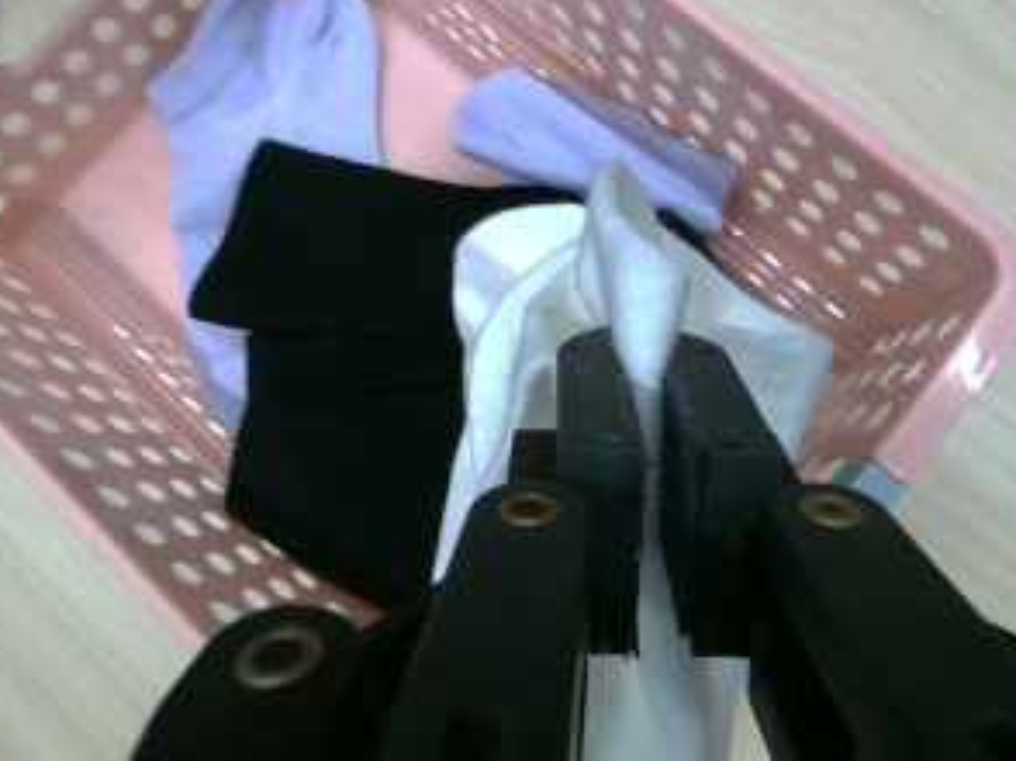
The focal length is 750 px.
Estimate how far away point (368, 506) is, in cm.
23.9
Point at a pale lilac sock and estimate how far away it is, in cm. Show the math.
Pixel: (540, 129)
Edge pixels: (461, 104), (726, 195)
Apparent size = √((726 - 461)² + (195 - 104)²) = 280 px
Real size ≈ 9.5 cm
Depth = focal length × real size / apparent size = 750 × 9.5 / 280 = 25.4 cm
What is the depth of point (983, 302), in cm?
18.4
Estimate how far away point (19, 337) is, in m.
0.236
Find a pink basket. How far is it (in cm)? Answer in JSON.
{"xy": [1, 160], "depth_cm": 26.2}
